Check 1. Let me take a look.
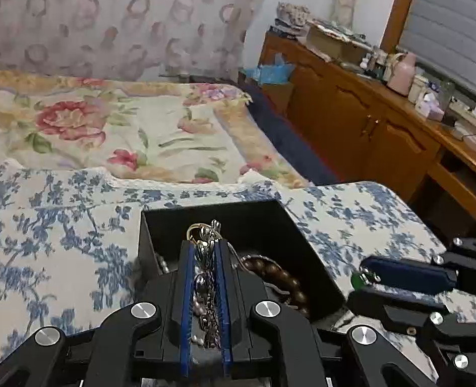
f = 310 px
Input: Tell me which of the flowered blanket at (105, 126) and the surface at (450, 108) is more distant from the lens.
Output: Measured from the camera, the farther of the flowered blanket at (105, 126) and the surface at (450, 108) is the surface at (450, 108).
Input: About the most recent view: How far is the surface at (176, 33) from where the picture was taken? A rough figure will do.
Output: The z-distance from the camera to the surface at (176, 33) is 1.8m.
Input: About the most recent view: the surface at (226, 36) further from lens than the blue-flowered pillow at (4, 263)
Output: Yes
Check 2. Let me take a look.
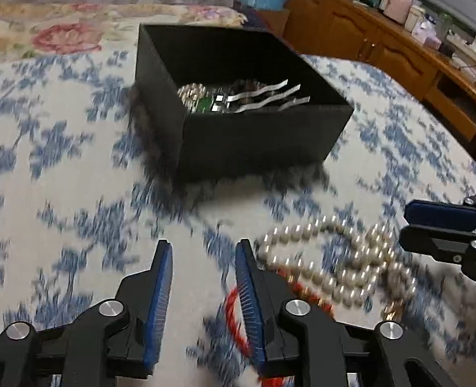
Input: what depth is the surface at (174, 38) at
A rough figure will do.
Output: The range from the camera to the surface at (174, 38) is 0.2m.
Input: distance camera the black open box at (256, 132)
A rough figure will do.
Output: The scene depth at the black open box at (256, 132) is 0.2m.
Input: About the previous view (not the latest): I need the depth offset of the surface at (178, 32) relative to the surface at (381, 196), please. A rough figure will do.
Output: Depth-wise, the surface at (178, 32) exceeds the surface at (381, 196) by 1.4m.
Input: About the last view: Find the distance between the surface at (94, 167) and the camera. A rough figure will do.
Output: Relative to the camera, the surface at (94, 167) sits at a depth of 0.2m.
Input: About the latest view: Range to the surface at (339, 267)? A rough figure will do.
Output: From the lens, the surface at (339, 267) is about 0.2m away.
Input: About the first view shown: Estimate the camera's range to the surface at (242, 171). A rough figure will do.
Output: The surface at (242, 171) is at a depth of 0.9m.
